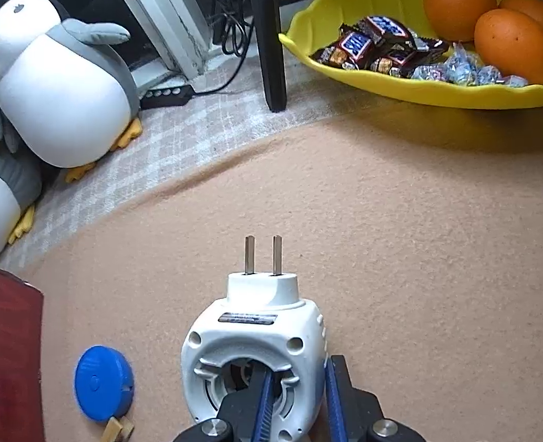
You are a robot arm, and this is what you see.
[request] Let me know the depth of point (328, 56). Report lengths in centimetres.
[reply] It's roughly 21.5 centimetres from the lens.
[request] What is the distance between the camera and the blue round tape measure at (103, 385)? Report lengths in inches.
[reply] 6.5 inches, roughly.
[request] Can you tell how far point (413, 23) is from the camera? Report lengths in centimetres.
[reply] Roughly 26.1 centimetres.
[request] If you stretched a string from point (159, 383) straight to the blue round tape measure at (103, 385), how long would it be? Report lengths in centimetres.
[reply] Just about 3.9 centimetres.
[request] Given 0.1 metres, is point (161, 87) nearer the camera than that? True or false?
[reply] False
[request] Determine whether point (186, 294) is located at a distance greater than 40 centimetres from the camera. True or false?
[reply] False
